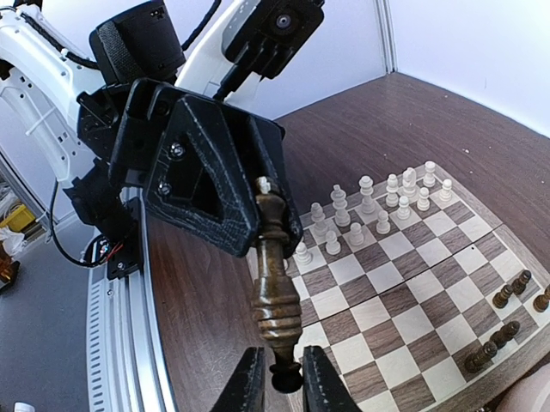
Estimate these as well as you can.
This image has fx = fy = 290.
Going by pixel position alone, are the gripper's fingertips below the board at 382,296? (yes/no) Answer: Yes.
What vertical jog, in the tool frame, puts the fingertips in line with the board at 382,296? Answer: Shift 9.8 cm down.
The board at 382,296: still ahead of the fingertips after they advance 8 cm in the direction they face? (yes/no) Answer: yes
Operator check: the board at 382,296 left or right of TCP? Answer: Looks like right.
